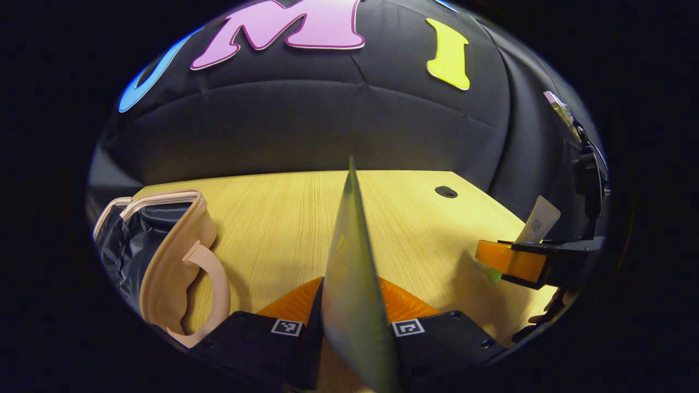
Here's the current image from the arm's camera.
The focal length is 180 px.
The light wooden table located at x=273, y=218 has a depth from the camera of 254 millimeters.
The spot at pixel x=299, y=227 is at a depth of 242 millimeters.
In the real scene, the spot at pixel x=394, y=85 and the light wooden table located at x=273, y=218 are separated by 368 millimeters, point to point.
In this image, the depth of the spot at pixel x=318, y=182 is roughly 367 millimeters.
